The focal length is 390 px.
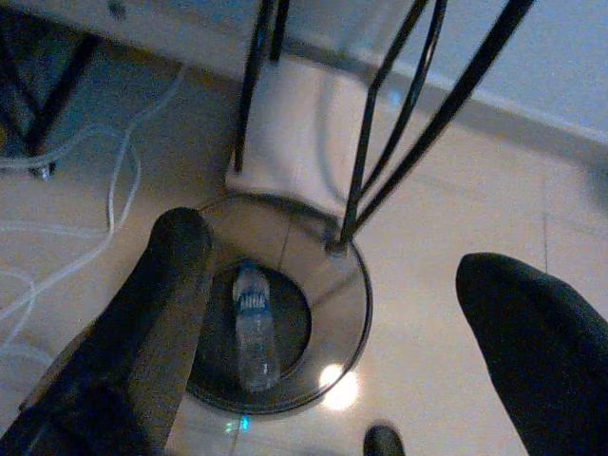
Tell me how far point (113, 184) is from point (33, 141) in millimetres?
145

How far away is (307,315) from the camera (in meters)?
0.630

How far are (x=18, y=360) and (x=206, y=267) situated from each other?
26.77 inches

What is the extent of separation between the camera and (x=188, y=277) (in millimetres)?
77

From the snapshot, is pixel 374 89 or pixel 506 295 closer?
pixel 506 295

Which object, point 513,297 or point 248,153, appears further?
point 248,153

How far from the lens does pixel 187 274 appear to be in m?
0.077

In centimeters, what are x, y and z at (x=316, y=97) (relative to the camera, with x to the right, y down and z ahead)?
(1.8, -25.5, 74.3)

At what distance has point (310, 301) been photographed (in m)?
0.632

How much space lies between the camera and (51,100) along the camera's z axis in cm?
68.5

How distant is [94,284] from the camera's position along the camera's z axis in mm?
646

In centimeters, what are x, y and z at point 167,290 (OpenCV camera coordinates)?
(-2.5, 1.1, 7.0)

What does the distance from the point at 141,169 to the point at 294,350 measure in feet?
1.424

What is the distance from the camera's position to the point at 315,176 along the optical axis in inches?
26.80

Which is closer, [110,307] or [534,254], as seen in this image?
[110,307]

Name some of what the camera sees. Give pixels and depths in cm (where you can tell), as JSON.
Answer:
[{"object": "clear plastic bottle", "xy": [251, 328]}, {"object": "round black bin", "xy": [362, 305], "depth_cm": 47.4}]

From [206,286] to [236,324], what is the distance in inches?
20.20

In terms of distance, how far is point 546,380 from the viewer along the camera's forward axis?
0.070 metres
